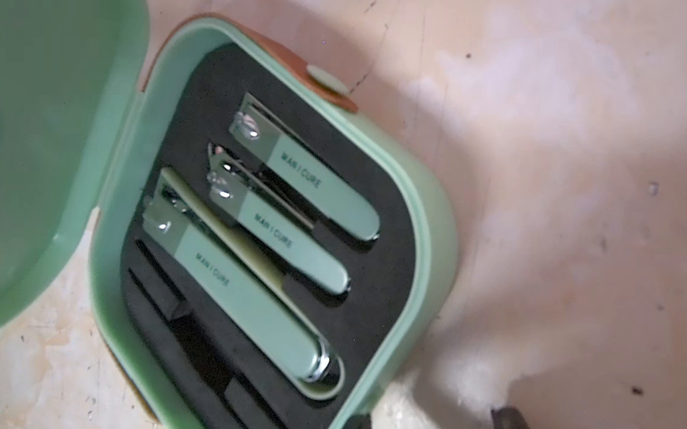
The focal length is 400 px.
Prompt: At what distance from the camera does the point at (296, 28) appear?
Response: 13.1 centimeters

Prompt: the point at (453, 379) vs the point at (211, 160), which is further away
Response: the point at (211, 160)

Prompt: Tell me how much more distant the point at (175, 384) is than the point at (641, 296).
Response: 6.4 centimeters

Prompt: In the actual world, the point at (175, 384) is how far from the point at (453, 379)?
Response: 9.0 centimeters

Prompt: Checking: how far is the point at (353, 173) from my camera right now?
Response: 10.2 centimeters

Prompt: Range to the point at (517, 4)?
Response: 9.1 centimeters

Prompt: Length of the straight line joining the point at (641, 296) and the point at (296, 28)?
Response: 11.8 centimeters

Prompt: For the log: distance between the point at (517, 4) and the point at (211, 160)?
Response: 9.5 centimeters

